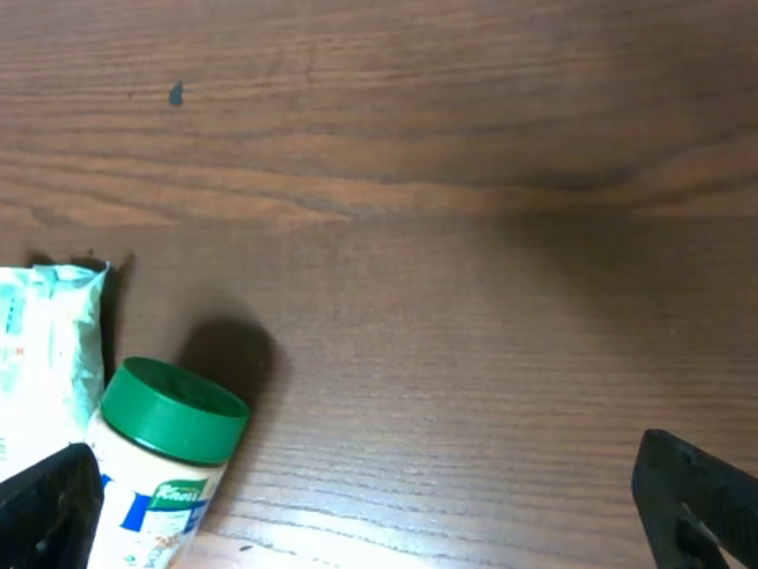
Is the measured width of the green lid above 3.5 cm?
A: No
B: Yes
B

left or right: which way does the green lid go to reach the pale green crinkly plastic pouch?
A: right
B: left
B

